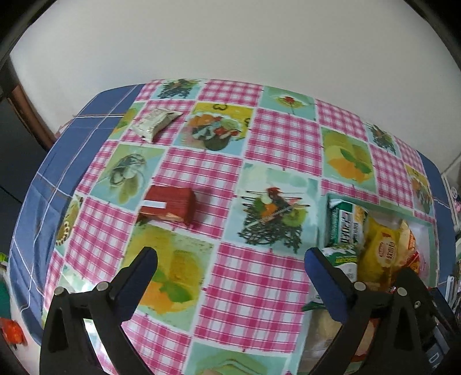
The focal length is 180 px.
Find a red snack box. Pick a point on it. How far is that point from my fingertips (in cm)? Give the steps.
Where the fingertips would meet: pixel (229, 244), depth ≈ 13.1 cm
Red snack box: pixel (168, 203), depth ≈ 20.7 cm
Ahead = object depth − fingertip depth = 20.7 − 13.1 = 7.6 cm
Right of the fingertips ≈ -7.4 cm
Down from the fingertips ≈ -2.8 cm
Distance = √(ahead² + right² + down²) = √(7.6² + (-7.4)² + (-2.8)²) = 11.0 cm
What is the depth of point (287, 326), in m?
0.161
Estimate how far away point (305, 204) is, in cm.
23.0
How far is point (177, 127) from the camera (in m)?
0.293
